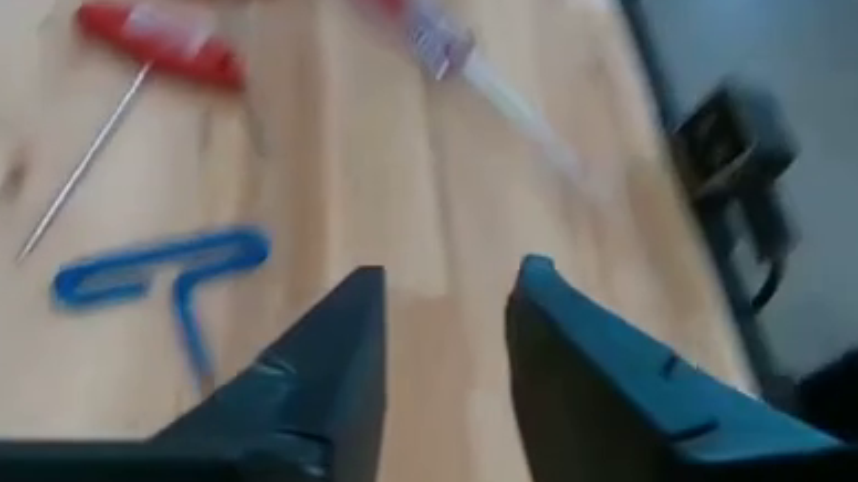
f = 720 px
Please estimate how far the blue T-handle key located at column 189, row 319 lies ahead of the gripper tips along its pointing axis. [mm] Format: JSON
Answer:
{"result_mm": 127}
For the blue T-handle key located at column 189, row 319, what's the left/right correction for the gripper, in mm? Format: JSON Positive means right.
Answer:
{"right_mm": -80}
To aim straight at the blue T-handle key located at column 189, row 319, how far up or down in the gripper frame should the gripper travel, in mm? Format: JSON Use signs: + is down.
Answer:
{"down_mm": 79}
